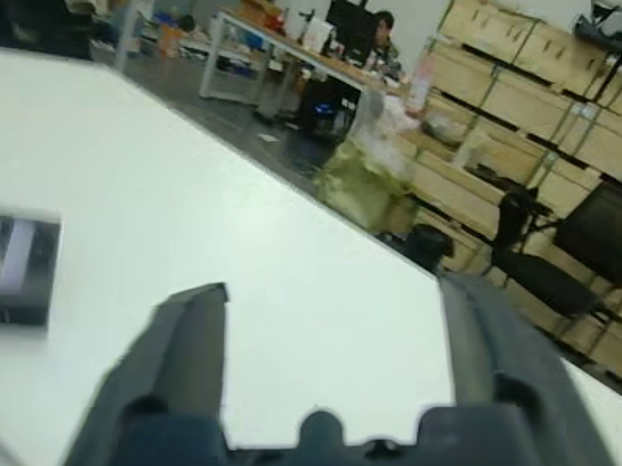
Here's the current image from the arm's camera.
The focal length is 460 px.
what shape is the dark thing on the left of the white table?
the part that's in view looks roughly rectangular.

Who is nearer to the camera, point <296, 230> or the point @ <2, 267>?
The point @ <2, 267>

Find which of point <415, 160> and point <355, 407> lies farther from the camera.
Point <415, 160>

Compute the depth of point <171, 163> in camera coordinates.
64.9 cm

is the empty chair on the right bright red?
no, it's black

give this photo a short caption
gripper over a white table in a cluttered workspace

